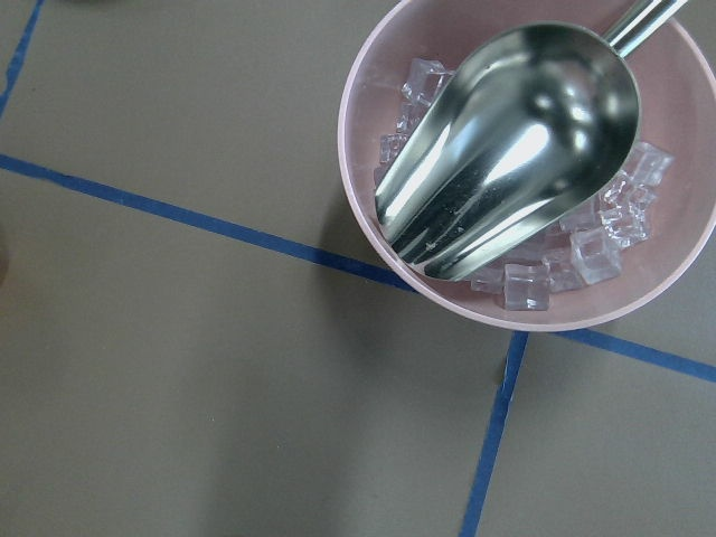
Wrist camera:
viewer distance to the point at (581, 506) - 33 cm.
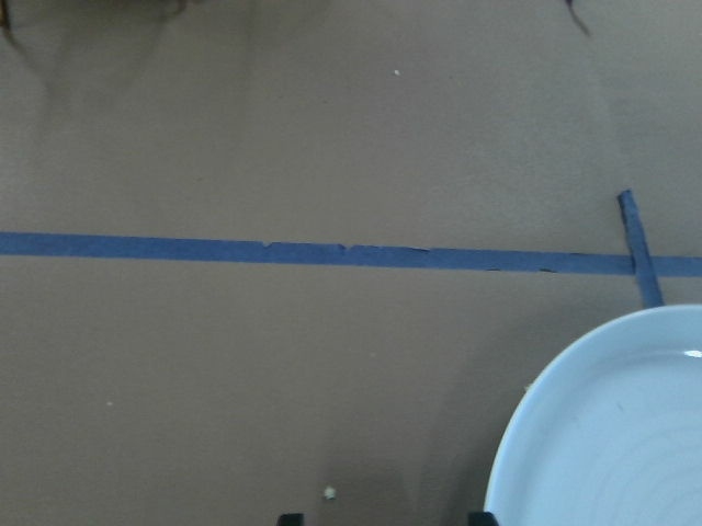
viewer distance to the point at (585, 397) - 19 cm.
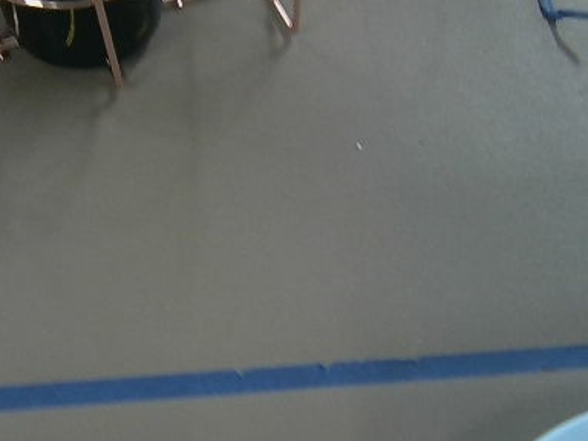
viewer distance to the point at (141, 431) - 26 cm.
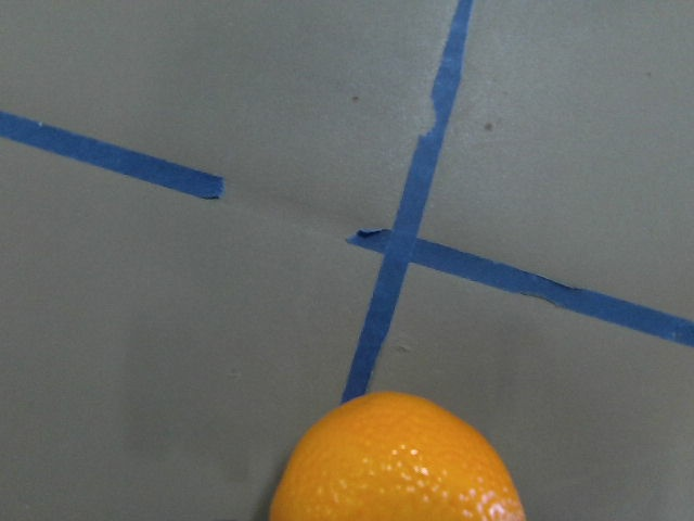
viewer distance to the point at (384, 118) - 20 cm.
